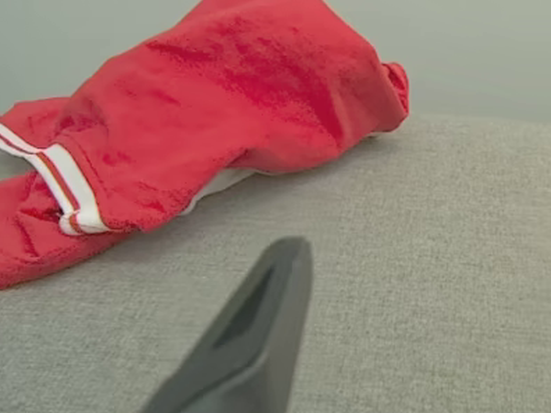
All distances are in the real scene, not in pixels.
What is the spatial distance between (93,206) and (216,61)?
0.334 feet

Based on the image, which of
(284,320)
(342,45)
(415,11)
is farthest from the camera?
(415,11)

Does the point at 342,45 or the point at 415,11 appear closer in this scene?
the point at 342,45

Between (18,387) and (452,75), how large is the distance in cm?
60.2

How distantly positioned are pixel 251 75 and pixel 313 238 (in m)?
0.099

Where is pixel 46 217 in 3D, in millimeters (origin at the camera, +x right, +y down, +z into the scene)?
(-102, 5, 338)

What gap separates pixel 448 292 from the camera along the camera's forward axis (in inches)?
11.30

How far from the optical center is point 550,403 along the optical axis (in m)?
0.232

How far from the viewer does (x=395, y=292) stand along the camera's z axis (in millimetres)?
290

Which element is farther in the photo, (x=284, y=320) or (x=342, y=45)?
(x=342, y=45)

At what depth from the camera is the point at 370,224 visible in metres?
0.334

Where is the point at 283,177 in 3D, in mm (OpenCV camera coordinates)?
(5, -16, 382)

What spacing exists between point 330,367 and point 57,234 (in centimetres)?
13.9

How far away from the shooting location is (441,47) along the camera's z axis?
2.422ft

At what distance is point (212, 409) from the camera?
0.252 ft

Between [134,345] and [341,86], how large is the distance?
0.171 metres

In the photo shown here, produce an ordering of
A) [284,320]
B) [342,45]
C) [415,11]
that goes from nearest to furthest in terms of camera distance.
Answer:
[284,320] → [342,45] → [415,11]

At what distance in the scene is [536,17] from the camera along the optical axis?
69.4cm

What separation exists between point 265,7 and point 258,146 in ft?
0.273

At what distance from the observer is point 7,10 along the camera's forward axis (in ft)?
2.764

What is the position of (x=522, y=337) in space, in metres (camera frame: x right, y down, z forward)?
(0.098, 0.053, 0.260)

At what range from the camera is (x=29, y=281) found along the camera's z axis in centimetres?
32.1
